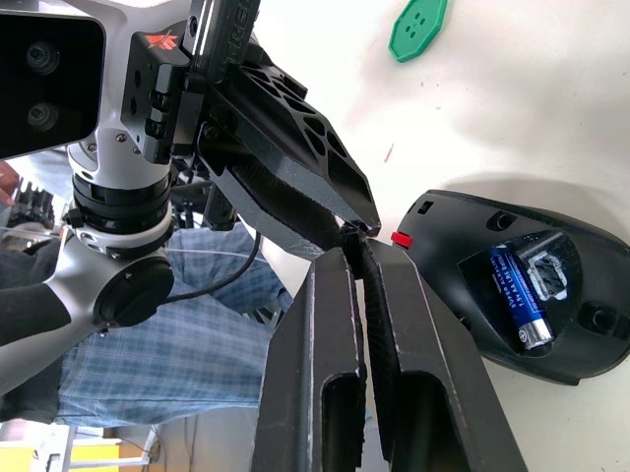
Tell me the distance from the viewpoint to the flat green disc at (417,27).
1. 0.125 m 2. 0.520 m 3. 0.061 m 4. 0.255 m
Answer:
4
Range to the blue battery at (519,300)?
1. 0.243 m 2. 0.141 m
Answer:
2
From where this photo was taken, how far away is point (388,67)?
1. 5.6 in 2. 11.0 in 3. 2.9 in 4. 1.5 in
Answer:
2
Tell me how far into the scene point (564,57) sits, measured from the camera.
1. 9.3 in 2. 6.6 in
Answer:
2
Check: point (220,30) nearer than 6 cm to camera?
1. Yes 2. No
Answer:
2
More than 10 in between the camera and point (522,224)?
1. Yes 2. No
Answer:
2
